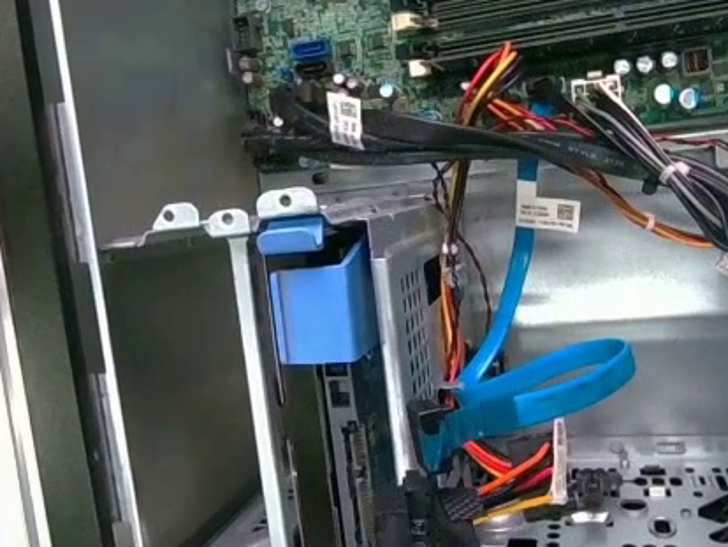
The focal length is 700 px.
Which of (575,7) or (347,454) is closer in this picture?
(347,454)

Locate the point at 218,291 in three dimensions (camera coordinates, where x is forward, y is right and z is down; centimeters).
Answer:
(30.5, -6.3, 0.7)

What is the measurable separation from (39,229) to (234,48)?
0.163 metres

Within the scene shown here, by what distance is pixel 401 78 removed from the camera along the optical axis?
31.0 centimetres

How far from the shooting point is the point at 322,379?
0.197 meters

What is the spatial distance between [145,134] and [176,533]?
13.9 centimetres

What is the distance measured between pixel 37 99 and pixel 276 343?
0.093 metres

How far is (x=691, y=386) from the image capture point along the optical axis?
0.311 m

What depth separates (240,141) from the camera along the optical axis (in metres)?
0.322

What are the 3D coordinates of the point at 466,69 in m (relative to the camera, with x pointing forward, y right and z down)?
(0.294, 0.044, -0.087)

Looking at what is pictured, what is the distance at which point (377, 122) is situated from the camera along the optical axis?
0.802ft

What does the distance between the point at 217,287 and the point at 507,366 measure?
0.459ft

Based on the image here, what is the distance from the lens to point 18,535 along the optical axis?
44.7cm

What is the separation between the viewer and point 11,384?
1.432ft

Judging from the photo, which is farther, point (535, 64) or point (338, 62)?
point (338, 62)

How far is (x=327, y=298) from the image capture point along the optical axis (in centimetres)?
18.7

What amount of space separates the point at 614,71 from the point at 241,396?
0.210 meters

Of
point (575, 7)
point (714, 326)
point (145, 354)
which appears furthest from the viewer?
point (714, 326)

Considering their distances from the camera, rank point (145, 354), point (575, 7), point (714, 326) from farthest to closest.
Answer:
point (714, 326), point (575, 7), point (145, 354)

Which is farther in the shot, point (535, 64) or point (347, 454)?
point (535, 64)

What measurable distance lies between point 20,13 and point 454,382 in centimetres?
18.1

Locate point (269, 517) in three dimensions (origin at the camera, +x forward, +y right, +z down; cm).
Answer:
(20.7, -2.7, 7.1)

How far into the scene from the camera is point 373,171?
0.331 m
